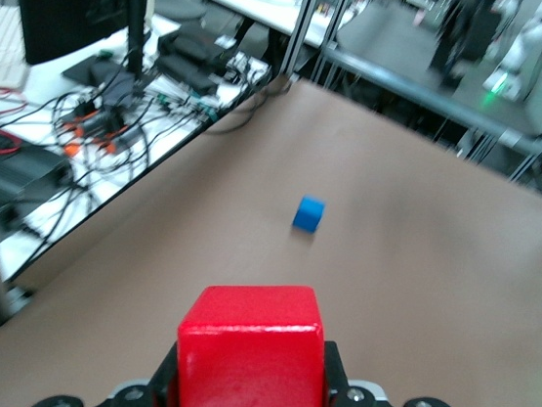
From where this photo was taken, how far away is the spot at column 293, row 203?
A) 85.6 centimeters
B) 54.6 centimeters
A) 85.6 centimeters
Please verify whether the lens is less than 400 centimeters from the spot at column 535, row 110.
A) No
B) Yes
B) Yes
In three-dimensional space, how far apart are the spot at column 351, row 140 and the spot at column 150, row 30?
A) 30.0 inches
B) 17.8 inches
A) 30.0 inches
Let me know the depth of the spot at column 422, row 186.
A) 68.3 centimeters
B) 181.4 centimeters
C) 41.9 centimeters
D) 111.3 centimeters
D) 111.3 centimeters
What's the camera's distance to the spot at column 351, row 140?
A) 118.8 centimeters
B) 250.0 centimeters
A) 118.8 centimeters
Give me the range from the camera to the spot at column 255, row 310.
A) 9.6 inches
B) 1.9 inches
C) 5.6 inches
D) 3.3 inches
C) 5.6 inches
